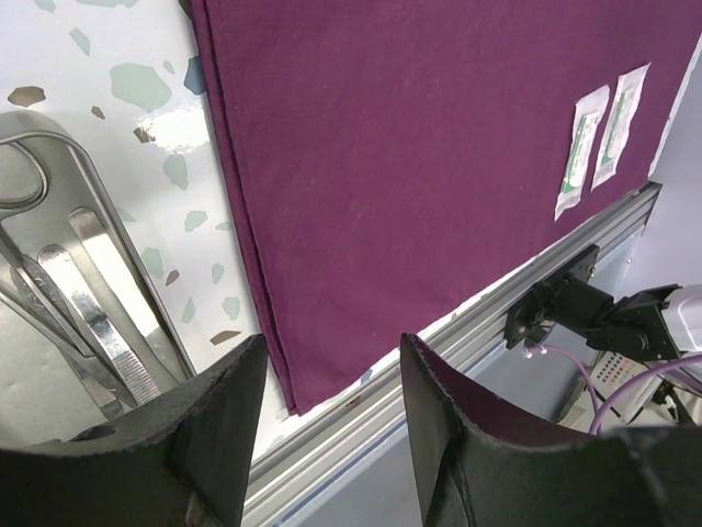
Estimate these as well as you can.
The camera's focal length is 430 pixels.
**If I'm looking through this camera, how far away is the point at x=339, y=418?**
Around 38 cm

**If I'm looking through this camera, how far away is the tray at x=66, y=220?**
Around 17 cm

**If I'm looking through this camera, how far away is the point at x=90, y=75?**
Around 15 cm

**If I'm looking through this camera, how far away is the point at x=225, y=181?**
Around 20 cm

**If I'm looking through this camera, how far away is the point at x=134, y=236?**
Around 19 cm

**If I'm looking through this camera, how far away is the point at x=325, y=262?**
Around 27 cm

